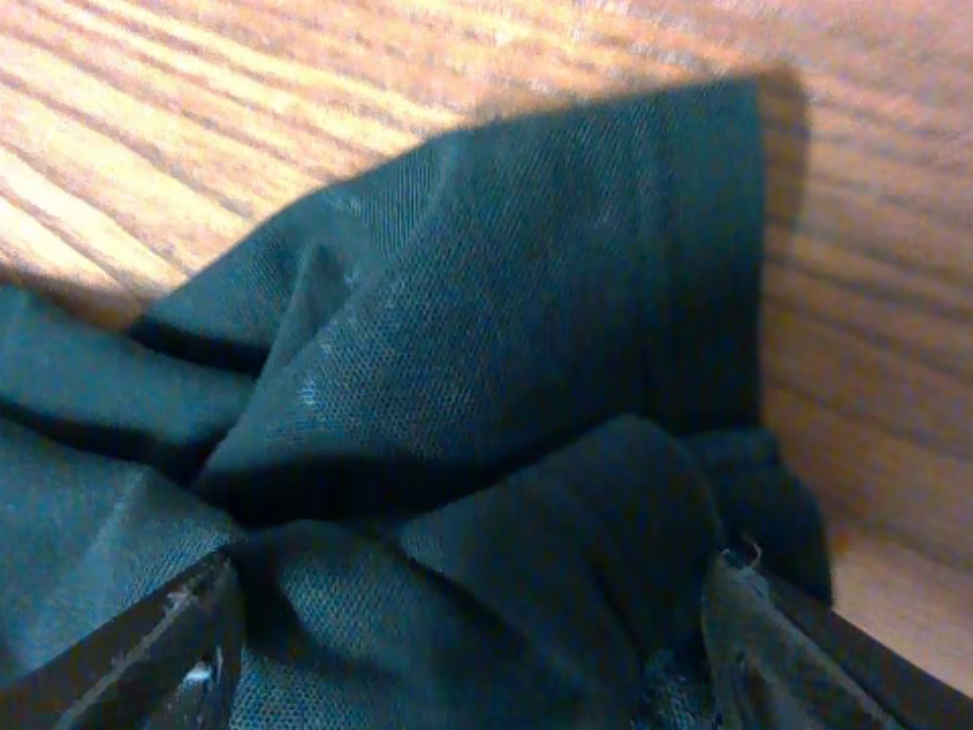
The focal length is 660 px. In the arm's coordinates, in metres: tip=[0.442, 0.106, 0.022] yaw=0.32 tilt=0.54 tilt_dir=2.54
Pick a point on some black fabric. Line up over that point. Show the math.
Black fabric: pixel (426, 406)
Going straight down, the gripper lands at: (466, 603)
Error right in the picture ≈ -0.011 m
Error up in the picture ≈ 0.028 m
Picture right, in the arm's axes = (cos(yaw), sin(yaw)) = (cos(0.32), sin(0.32)) = (0.949, 0.315)
Picture up, in the arm's axes = (-sin(yaw), cos(yaw)) = (-0.315, 0.949)
Move = error right * picture right + error up * picture up = -0.011 * (0.949, 0.315) + 0.028 * (-0.315, 0.949) = (-0.019, 0.023) m
New position = tip + move = (0.442, 0.106) + (-0.019, 0.023) = (0.423, 0.129) m
Length of the move = sqrt((-0.019)^2 + 0.023^2) = 0.030 m
Lined up before the move (within 0.02 m)? 0.030 >= 0.02, so no
